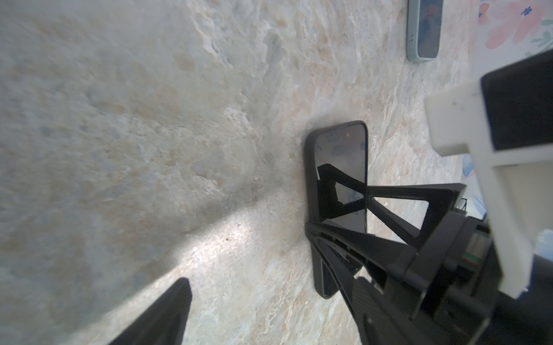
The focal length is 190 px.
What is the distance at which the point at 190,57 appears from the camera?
9.8 cm

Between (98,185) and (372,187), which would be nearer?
(98,185)

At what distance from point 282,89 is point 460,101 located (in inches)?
3.66

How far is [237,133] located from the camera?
4.66 inches

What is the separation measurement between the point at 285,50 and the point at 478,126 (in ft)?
0.36

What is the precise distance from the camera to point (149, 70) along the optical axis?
89 millimetres

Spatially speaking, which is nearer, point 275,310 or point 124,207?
point 124,207

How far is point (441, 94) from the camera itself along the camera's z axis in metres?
0.09

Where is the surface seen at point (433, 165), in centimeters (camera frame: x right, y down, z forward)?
(28.7, -1.8, 34.0)

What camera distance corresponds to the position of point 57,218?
0.256 feet

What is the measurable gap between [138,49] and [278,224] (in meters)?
0.12

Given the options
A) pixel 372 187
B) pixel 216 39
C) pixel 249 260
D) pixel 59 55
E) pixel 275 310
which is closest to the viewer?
pixel 59 55

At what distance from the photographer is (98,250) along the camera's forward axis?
87 millimetres

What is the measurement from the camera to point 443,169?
0.37 meters

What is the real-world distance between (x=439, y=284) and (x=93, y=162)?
0.17 metres

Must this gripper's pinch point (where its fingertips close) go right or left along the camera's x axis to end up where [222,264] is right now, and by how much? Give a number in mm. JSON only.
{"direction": "left", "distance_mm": 31}

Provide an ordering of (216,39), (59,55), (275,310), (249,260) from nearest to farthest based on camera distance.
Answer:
(59,55), (216,39), (249,260), (275,310)

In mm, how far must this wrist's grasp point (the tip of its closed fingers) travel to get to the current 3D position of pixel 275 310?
82

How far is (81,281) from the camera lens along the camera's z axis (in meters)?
0.09

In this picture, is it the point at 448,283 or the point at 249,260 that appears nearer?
the point at 448,283

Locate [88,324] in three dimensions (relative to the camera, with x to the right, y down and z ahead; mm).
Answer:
(-84, 63, 88)

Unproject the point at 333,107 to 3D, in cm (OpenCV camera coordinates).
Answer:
(5.4, -5.6, 16.6)

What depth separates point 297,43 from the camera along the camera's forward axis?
13.5 centimetres

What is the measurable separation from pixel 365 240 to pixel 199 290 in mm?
104

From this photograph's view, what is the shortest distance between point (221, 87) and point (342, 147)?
10.8cm

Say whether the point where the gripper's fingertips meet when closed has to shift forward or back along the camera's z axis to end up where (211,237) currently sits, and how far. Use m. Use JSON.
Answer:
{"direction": "forward", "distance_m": 0.023}

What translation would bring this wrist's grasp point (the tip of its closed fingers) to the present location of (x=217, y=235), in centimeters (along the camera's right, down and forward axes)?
(-3.3, -1.7, 2.5)
